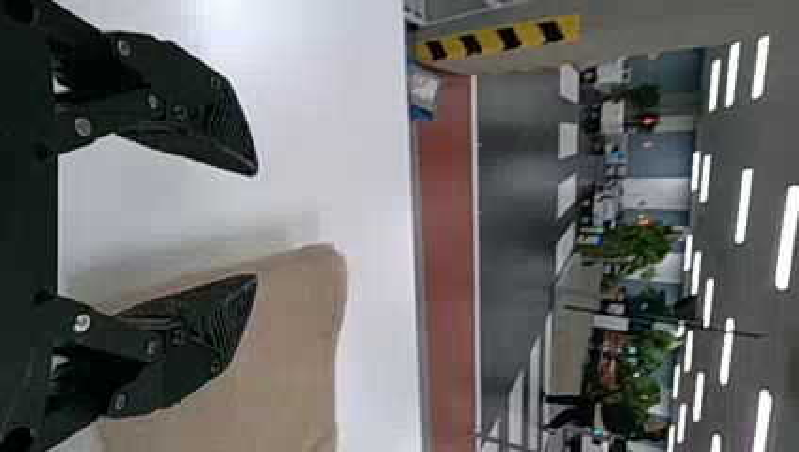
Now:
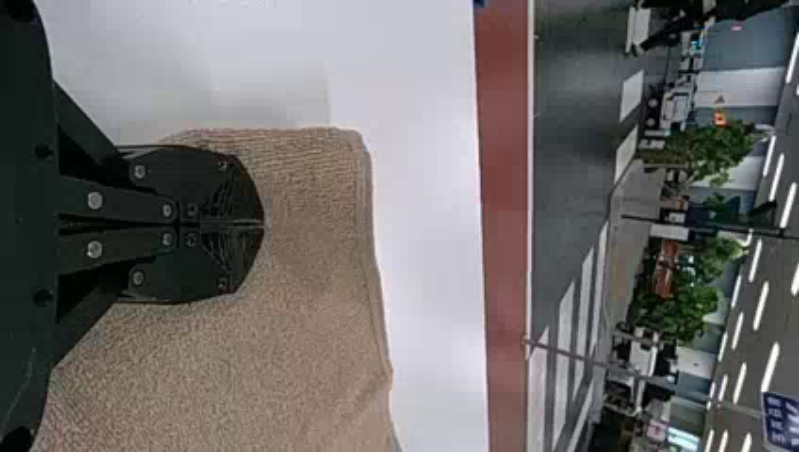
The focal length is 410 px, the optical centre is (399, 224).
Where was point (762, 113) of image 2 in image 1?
[677, 216]
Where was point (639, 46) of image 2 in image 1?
[570, 155]
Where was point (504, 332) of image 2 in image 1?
[451, 426]
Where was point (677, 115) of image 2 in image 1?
[607, 215]
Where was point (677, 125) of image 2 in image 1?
[608, 223]
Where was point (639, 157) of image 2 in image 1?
[578, 251]
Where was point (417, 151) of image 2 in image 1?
[363, 258]
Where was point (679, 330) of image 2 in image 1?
[627, 423]
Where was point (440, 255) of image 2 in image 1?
[379, 338]
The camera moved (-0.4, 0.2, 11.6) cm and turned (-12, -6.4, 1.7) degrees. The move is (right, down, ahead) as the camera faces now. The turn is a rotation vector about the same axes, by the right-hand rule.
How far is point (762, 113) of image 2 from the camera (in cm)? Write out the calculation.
In image 1: (677, 216)
Lens distortion: small
Corrected for the turn = (677, 216) rotated by (12, 6.4, -1.7) degrees = (758, 113)
Shift in x = 758 - 762 = -4 px, too small to triangulate
Depth ≈ 1025.4 cm
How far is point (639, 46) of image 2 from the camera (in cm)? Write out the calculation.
In image 1: (570, 155)
Lens distortion: small
Corrected for the turn = (570, 155) rotated by (12, 6.4, -1.7) degrees = (636, 48)
Shift in x = 636 - 639 = -3 px, too small to triangulate
Depth ≈ 619.0 cm
